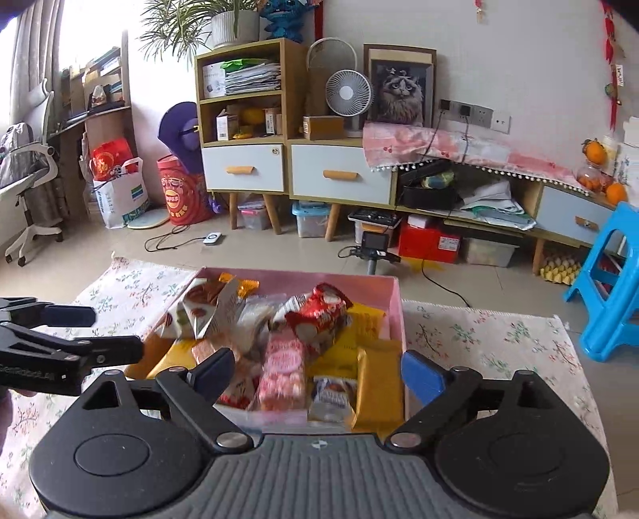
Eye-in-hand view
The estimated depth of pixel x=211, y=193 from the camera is 135 centimeters.
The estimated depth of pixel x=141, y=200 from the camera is 146 centimeters.
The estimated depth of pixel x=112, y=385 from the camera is 7 centimeters.
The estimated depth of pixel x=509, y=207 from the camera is 87 centimeters.
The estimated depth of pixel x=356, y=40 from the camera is 90 centimeters.
